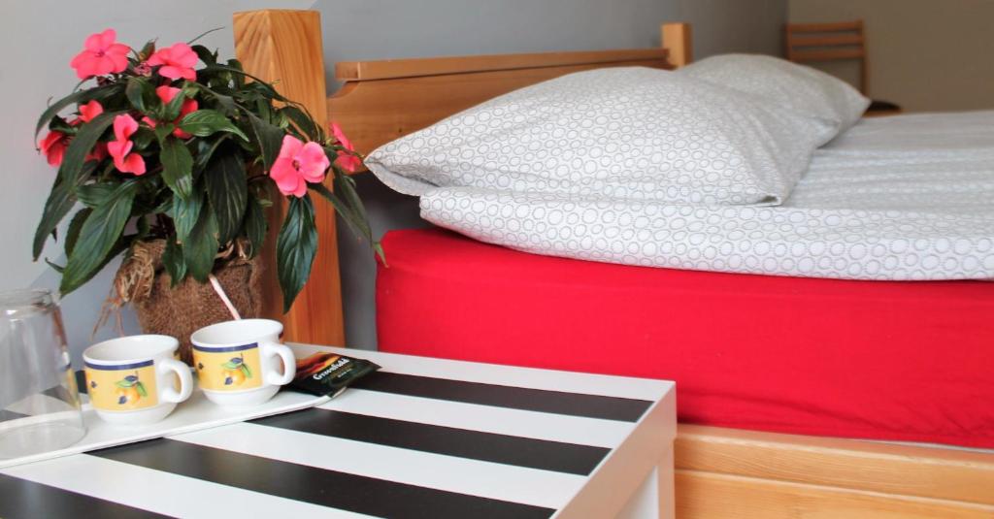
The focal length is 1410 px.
1. What's the distance from my viewpoint to the burlap pot cover? Give it in cm.
141
2. i need the depth for the second white pillow at (783, 85)
Give it in cm.
230
3. Which would the camera see as farther away: the tea bag packet or the pillow with circle pattern at (612, 143)?
pillow with circle pattern
4. distance from the yellow ceramic cup at (135, 379) to the tea bag packet at (329, 373)? Give it in cm.
19
5. Please verify whether the lens is less than 200 centimetres from the yellow ceramic cup at (135, 379). Answer yes or no.
Yes
6. Find the distance between the spot at pixel (712, 341) and the camera. Give it in cm.
147
